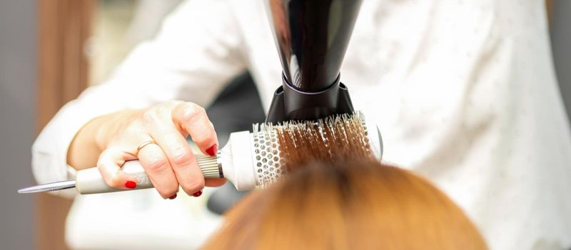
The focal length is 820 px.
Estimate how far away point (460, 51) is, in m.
0.823
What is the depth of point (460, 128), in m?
0.835
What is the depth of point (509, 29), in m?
0.812
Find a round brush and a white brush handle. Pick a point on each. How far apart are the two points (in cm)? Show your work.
Round brush: pixel (258, 155), depth ≈ 58.5 cm
White brush handle: pixel (135, 169), depth ≈ 62.1 cm
Gap across the image ≈ 9.5 cm
Depth gap = 62.1 - 58.5 = 3.6 cm
Distance = sqrt(gap across the image^2 + depth gap^2) = sqrt(9.5^2 + 3.6^2) = 10.2 cm
